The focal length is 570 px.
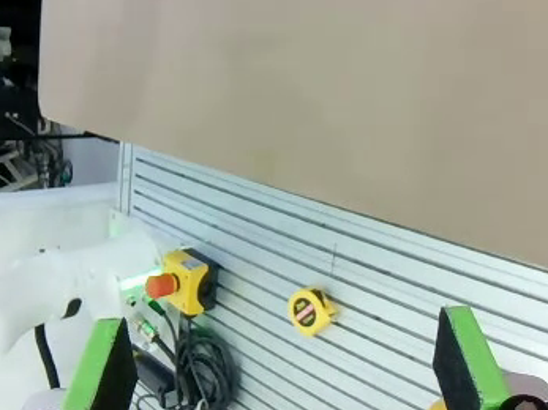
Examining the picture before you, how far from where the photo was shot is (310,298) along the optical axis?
0.726 m

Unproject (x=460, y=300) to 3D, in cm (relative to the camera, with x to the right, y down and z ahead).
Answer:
(20.3, 10.6, 60.0)

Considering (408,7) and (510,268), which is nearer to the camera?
(408,7)

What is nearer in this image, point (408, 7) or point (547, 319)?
point (408, 7)

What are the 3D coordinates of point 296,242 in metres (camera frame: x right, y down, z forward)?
(0.029, 0.050, 0.763)

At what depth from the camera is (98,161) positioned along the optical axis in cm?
274.8

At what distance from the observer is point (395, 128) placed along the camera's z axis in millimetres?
471

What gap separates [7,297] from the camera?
30.57 inches

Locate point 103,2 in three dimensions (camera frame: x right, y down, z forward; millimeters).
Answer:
(-251, -294, 778)

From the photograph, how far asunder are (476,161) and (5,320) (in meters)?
0.669

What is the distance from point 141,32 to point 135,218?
1.351 feet

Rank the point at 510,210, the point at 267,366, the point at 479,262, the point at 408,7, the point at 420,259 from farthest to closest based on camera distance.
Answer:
1. the point at 267,366
2. the point at 420,259
3. the point at 479,262
4. the point at 408,7
5. the point at 510,210

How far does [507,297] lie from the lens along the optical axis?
557 millimetres

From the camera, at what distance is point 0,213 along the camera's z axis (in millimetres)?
1872

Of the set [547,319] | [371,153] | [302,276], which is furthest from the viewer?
[302,276]

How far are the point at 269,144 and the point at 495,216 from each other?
0.809 ft

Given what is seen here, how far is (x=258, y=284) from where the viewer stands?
2.714 feet

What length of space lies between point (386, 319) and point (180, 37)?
419mm

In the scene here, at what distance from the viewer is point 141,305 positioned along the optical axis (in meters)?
0.946

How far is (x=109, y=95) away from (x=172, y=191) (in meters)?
0.217

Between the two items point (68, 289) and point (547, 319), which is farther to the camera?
point (68, 289)

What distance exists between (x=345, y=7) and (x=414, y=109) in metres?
0.116

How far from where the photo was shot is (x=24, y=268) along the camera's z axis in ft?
2.725
